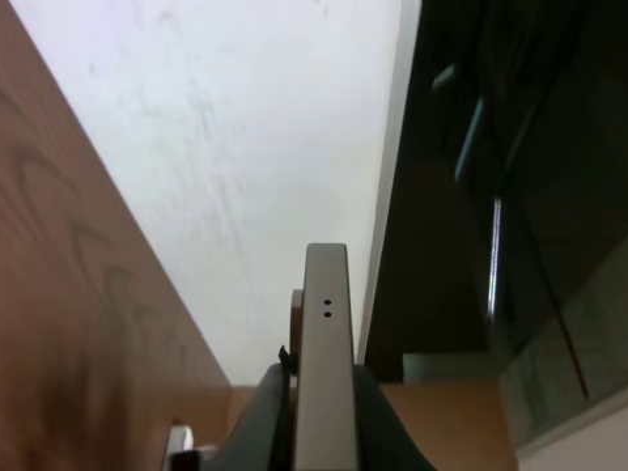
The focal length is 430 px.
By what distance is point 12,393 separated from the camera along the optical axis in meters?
0.393

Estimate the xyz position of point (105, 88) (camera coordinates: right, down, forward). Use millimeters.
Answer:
(-221, -156, 459)

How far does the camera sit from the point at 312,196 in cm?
59.5

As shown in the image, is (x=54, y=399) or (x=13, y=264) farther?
(x=54, y=399)

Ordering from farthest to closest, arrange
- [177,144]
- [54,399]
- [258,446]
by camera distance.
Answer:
[177,144] > [54,399] > [258,446]

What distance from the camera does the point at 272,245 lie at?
27.18 inches

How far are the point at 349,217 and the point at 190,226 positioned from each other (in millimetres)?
242

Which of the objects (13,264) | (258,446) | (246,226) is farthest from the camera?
(246,226)

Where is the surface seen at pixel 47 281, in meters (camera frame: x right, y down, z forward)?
(-0.270, 0.047, 0.441)

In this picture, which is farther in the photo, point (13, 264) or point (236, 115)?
point (236, 115)

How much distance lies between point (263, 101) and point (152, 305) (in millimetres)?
405

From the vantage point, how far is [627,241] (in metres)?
1.408

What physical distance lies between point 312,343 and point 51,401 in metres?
0.480

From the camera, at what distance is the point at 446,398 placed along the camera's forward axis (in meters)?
1.151

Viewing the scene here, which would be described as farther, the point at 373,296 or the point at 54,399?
the point at 373,296

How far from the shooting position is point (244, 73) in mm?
443

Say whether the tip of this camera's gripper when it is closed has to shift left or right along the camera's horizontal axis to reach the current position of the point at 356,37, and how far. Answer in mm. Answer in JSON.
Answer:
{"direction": "right", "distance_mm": 38}

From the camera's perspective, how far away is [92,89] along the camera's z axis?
18.14 inches

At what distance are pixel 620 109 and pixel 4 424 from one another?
5.072 ft

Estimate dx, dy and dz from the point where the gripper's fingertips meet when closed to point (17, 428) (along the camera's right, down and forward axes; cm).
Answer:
(-27.5, 14.3, 30.3)

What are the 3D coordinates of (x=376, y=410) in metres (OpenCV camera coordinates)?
(0.010, 0.029, 0.070)

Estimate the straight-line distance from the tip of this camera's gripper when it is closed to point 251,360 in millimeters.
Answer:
1059

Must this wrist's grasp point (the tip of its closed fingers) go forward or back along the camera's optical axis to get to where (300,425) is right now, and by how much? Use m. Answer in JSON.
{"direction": "back", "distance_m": 0.028}

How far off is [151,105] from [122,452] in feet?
1.541

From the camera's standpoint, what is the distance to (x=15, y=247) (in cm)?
39.5

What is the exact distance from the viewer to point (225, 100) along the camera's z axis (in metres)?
0.470
